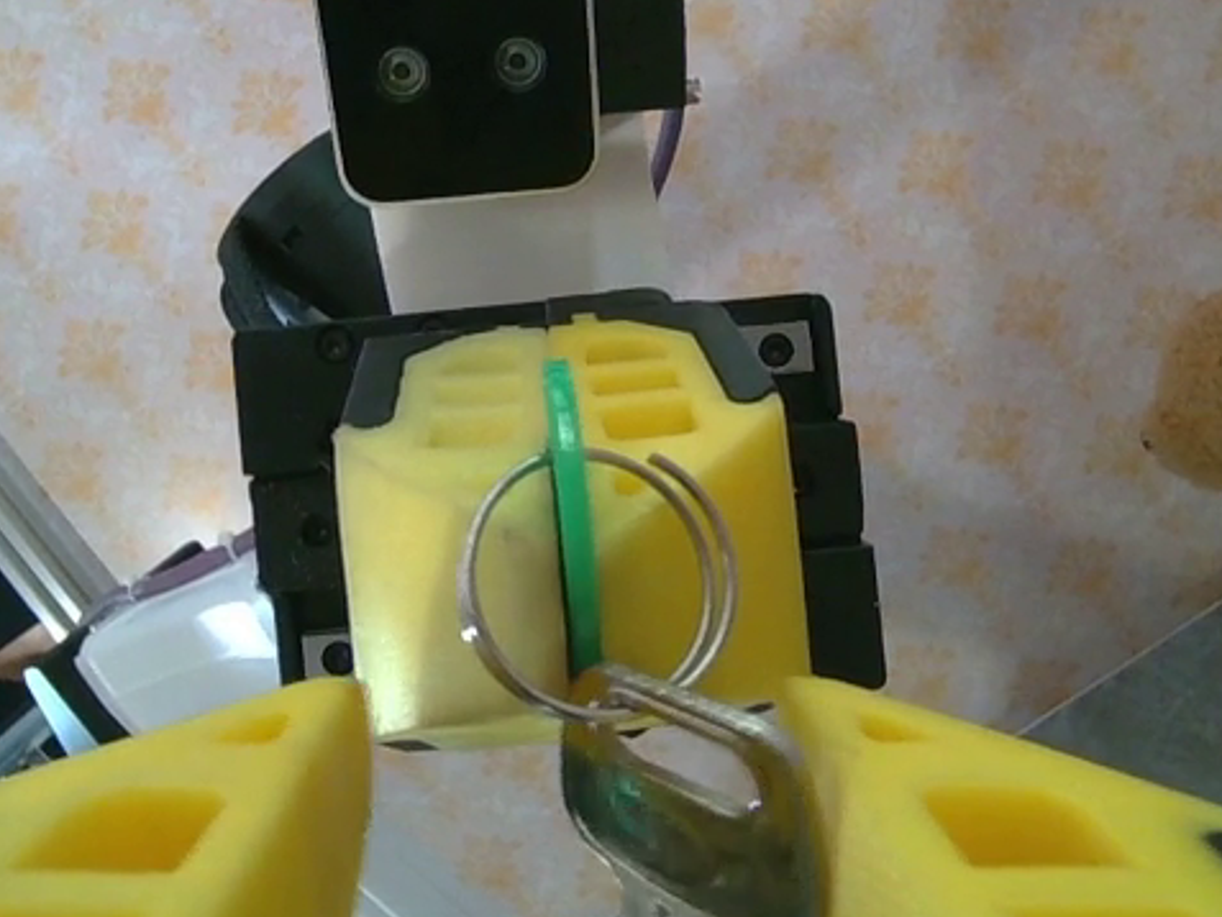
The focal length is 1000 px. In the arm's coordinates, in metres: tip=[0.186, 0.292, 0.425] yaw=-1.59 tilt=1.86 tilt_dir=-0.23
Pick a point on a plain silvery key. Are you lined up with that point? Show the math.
Plain silvery key: pixel (710, 859)
Spot straight below the gripper: (572, 724)
Offset right in the image ≈ 0.007 m
Offset up in the image ≈ -0.014 m
Image right, in the arm's axes = (cos(yaw), sin(yaw)) = (cos(-1.59), sin(-1.59)) = (-0.019, -1.000)
Image up, in the arm's axes = (-sin(yaw), cos(yaw)) = (1.000, -0.019)
Move = offset right * image right + offset up * image up = 0.007 * (-0.019, -1.000) + (-0.014) * (1.000, -0.019) = (-0.014, -0.007) m
Goal = tip + move = (0.186, 0.292) + (-0.014, -0.007) = (0.172, 0.285) m
Length of the move = sqrt((-0.014)^2 + (-0.007)^2) = 0.016 m
Lined up (within 0.02 m)? 0.016 < 0.02, so yes
